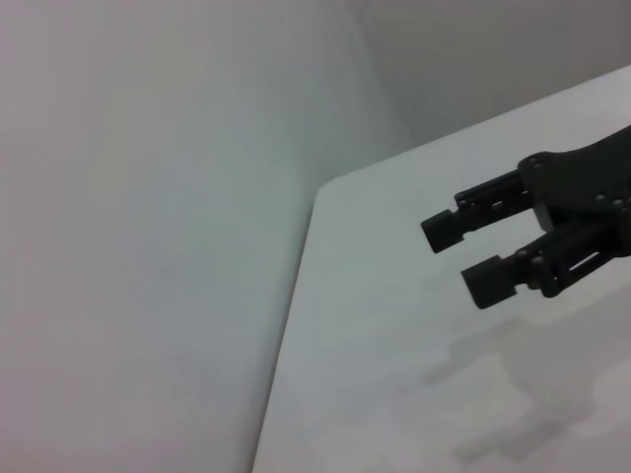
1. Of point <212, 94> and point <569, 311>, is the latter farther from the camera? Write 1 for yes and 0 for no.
0
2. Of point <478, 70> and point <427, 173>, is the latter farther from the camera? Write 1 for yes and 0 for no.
0
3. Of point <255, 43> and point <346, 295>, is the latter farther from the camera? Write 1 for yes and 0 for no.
0
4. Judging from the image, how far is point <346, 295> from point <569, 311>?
0.161 m
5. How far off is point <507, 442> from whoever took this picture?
0.306 m
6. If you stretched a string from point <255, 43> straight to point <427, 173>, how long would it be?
0.194 m
